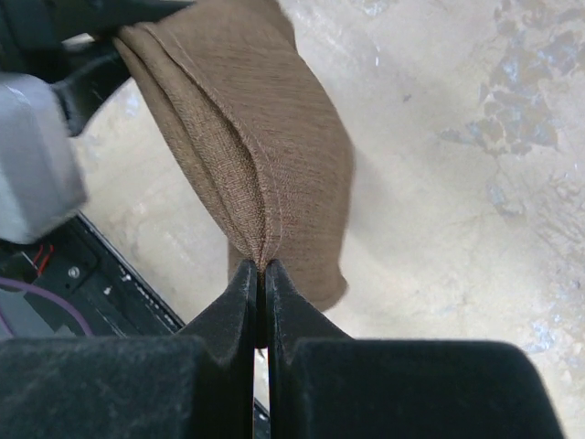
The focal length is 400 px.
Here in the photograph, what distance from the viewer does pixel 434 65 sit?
44.2cm

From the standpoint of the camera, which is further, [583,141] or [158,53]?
[583,141]

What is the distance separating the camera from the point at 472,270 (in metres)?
0.440

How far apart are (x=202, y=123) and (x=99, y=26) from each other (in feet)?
0.206

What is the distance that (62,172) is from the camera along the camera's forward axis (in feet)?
0.369

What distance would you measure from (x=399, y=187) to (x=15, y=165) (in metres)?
0.398

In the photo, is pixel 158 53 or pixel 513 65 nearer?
pixel 158 53

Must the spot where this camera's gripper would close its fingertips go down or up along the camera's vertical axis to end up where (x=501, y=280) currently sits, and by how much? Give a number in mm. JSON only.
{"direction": "down", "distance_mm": 48}

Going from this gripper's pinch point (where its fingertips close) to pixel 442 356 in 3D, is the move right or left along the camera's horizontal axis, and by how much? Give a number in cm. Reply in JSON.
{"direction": "right", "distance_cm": 2.4}

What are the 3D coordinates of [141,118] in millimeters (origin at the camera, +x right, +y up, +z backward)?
(-188, 125, -481)

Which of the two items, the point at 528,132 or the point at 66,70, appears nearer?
the point at 66,70

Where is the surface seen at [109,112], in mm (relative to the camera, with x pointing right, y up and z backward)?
(-231, 134, -486)

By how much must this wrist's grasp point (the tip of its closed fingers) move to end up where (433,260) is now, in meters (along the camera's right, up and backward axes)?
(0.165, -0.027, -0.296)

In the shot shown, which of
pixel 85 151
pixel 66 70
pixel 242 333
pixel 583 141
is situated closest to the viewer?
pixel 242 333

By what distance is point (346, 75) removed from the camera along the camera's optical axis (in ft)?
1.484

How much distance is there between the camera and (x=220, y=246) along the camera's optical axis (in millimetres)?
471

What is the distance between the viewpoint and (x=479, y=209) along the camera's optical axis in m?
0.439

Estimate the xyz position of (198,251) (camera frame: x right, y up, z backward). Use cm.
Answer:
(-11.4, -3.8, -47.5)

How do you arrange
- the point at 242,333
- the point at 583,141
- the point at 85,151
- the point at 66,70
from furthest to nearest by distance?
the point at 85,151 > the point at 583,141 > the point at 66,70 > the point at 242,333

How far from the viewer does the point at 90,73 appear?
16.2 centimetres

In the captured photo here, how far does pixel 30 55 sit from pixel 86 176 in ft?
1.273

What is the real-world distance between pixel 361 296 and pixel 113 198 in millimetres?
325

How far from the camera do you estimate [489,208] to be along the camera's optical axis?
43.8cm

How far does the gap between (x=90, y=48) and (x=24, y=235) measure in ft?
0.331

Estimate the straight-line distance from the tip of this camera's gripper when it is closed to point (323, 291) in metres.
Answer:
0.051

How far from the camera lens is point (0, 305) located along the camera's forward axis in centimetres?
50.0

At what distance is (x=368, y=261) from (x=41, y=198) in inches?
15.06
